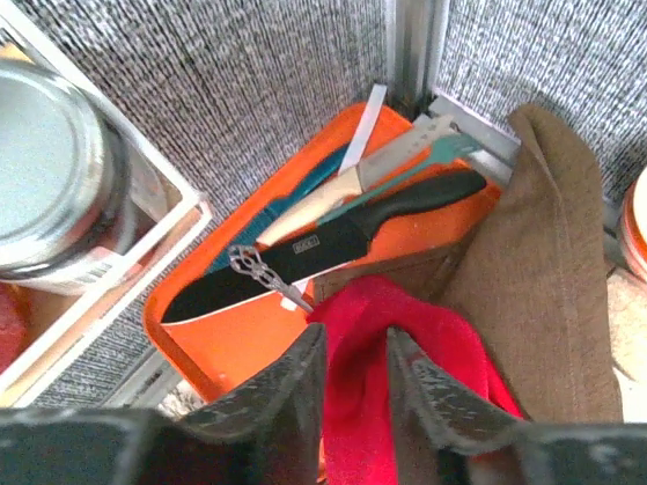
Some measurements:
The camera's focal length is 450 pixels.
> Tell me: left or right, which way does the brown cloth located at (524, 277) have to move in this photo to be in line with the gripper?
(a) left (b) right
a
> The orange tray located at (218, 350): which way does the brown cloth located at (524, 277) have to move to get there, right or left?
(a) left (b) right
a
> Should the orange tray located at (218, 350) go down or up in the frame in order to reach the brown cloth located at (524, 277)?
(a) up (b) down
a
